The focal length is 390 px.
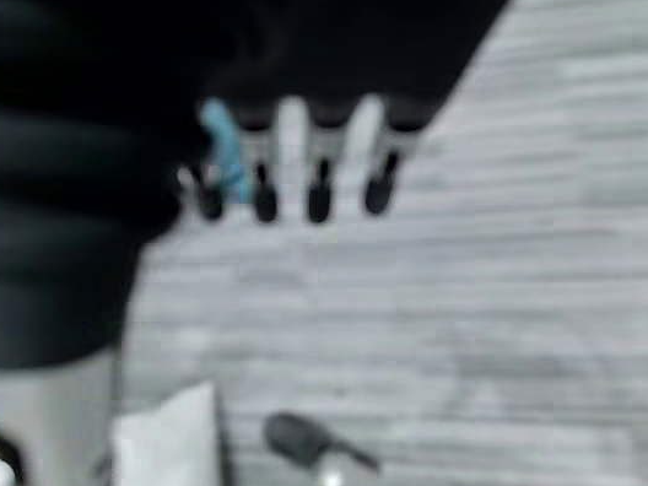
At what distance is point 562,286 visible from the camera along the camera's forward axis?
22.64 inches

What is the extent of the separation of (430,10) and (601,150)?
69.6 cm

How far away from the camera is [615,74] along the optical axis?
0.672 m

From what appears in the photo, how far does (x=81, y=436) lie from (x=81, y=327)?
32 mm

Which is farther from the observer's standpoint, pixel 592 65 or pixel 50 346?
pixel 592 65

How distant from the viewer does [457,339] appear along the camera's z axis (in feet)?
1.869

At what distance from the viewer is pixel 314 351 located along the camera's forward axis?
592 millimetres

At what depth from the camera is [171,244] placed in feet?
2.307

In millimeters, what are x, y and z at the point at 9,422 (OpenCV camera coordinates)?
(-89, 50, 100)

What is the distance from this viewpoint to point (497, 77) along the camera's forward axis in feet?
2.314

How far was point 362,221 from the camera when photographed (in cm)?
65.7

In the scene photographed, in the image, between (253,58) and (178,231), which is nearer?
(253,58)

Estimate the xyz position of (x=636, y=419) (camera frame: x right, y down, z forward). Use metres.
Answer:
(0.402, 0.228, 0.505)

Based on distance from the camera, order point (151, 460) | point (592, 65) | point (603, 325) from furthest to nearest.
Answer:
point (592, 65) > point (603, 325) > point (151, 460)

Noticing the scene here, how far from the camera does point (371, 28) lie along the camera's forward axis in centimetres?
7.5

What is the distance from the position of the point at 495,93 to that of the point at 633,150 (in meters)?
0.221

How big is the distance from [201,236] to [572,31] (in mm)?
721

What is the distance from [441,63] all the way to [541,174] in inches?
25.00

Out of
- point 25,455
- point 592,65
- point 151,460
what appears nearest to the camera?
point 25,455

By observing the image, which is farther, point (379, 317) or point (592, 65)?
point (592, 65)

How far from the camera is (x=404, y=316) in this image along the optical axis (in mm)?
592

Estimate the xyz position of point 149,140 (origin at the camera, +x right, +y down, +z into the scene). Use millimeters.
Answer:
(-32, -19, 71)

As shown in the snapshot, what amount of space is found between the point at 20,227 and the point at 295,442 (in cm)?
48.6
